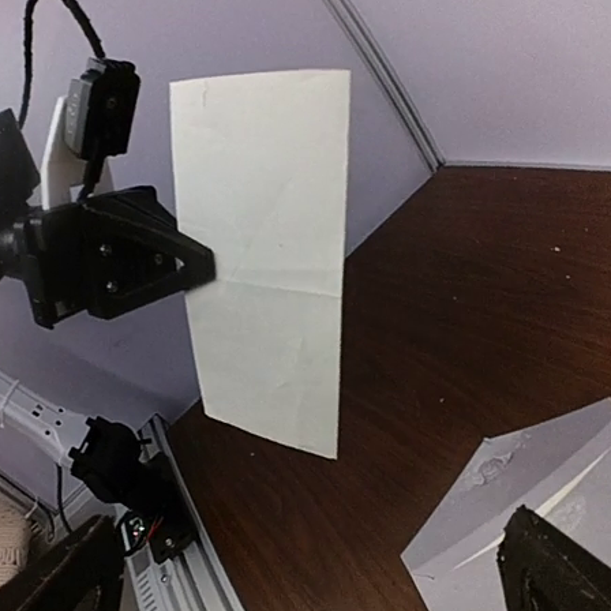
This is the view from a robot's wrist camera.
To get the tool pointing straight at the sheet @ 258,138, which way do I go and by how much?
[A] 2 cm left, 7 cm down
[B] 2 cm right, 7 cm down
[C] 2 cm right, 7 cm up
[D] 2 cm left, 7 cm up
D
Determine the axial distance between the fingertips and the envelope @ 588,469.
[A] 75 cm
[B] 35 cm
[C] 7 cm
[D] 16 cm
D
Relative to my gripper, is the envelope @ 588,469 on the left or the right?
[A] right
[B] left
A
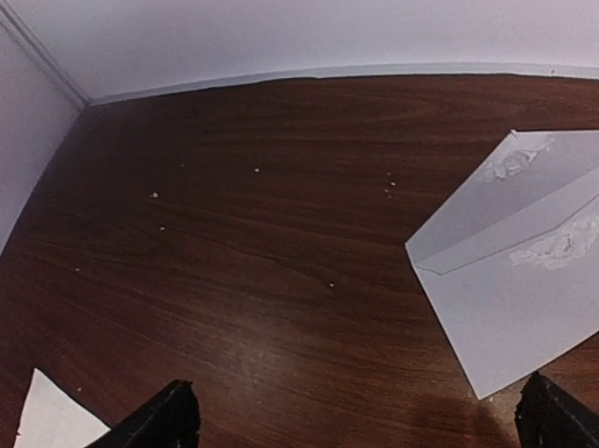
To get the tool pointing straight at the paper @ 56,428, which way do I go and by how much?
[A] 32 cm right, 25 cm up
[B] 32 cm left, 25 cm down
[C] 32 cm left, 25 cm up
[D] 32 cm right, 25 cm down
B
Determine the axial distance between the fingertips and the envelope @ 563,230.
[A] 17 cm
[B] 36 cm
[C] 9 cm
A
Relative to my gripper, is the envelope @ 563,230 on the left or the right?
[A] right
[B] left
A
